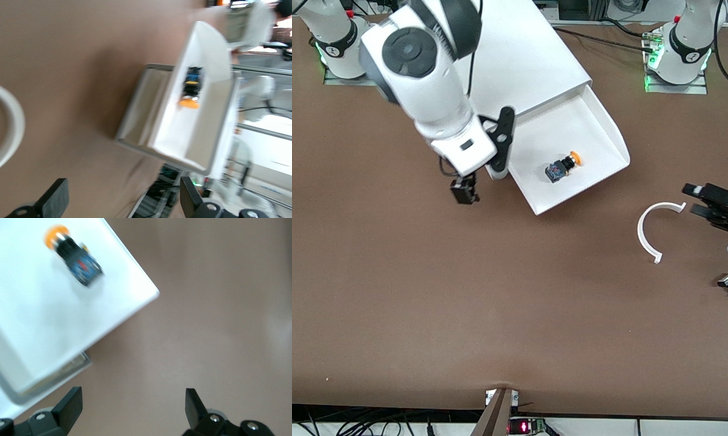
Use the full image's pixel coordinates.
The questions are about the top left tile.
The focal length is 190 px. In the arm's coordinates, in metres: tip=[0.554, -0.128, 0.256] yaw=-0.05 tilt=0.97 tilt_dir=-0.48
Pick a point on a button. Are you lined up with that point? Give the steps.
Button: pixel (192, 86)
Where the gripper would land if lowered straight down: (2, 109)
Offset right in the picture ≈ 0.272 m
Offset up in the picture ≈ 0.005 m
Picture right, in the arm's axes = (cos(yaw), sin(yaw)) = (cos(-0.05), sin(-0.05)) = (0.999, -0.050)
Picture up, in the arm's axes = (-sin(yaw), cos(yaw)) = (0.050, 0.999)
Move = offset right × picture right + offset up × picture up = 0.272 × (0.999, -0.050) + 0.005 × (0.050, 0.999) = (0.272, -0.009) m
Goal = tip + move = (0.554, -0.128) + (0.272, -0.009) = (0.826, -0.137) m
Distance to move = √(0.272² + (-0.009)²) = 0.272 m
Lined up (within 0.02 m)? 0.272 ≥ 0.02, so no
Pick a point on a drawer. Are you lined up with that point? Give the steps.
Drawer: pixel (194, 113)
Where the gripper would land if lowered straight down: (2, 109)
Offset right in the picture ≈ 0.342 m
Offset up in the picture ≈ -0.089 m
Picture right, in the arm's axes = (cos(yaw), sin(yaw)) = (cos(-0.05), sin(-0.05)) = (0.999, -0.050)
Picture up, in the arm's axes = (-sin(yaw), cos(yaw)) = (0.050, 0.999)
Move = offset right × picture right + offset up × picture up = 0.342 × (0.999, -0.050) + (-0.089) × (0.050, 0.999) = (0.337, -0.106) m
Goal = tip + move = (0.554, -0.128) + (0.337, -0.106) = (0.891, -0.234) m
Distance to move = √(0.337² + (-0.106)²) = 0.353 m
Lined up (within 0.02 m)? 0.353 ≥ 0.02, so no
